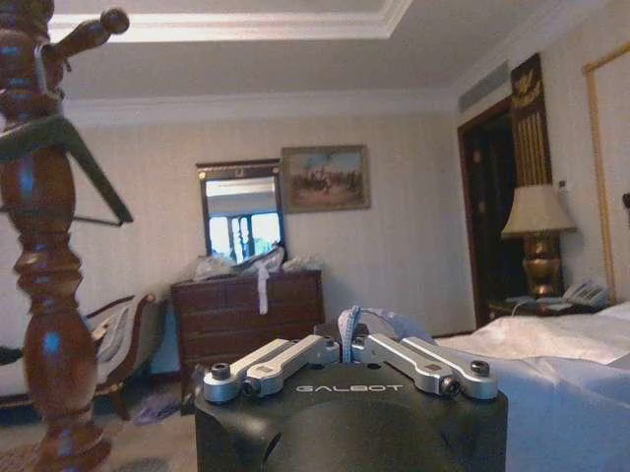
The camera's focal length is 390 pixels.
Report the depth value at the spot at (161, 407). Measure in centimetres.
About 276.4 centimetres from the camera.
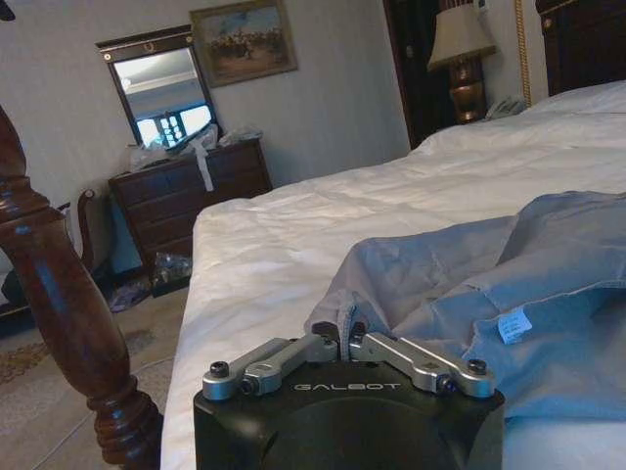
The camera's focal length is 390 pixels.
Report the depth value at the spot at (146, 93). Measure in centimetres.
About 320.0 centimetres from the camera.
